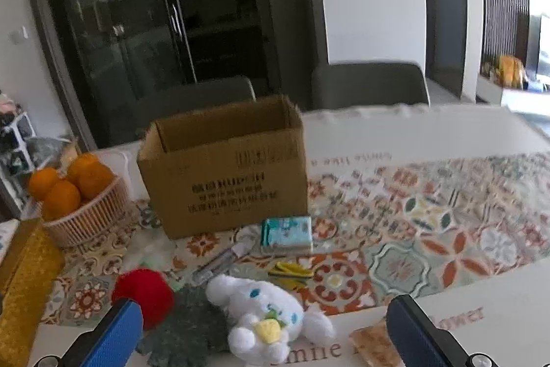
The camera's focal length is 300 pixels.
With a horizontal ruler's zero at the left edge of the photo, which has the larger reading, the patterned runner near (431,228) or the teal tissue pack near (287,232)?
The patterned runner
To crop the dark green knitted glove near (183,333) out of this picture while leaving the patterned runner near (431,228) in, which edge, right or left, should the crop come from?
Left
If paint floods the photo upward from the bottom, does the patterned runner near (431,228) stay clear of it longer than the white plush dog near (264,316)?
Yes
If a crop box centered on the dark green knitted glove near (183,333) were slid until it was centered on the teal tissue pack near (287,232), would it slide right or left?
Right
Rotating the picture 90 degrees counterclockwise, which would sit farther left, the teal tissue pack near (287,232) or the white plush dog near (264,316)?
The teal tissue pack
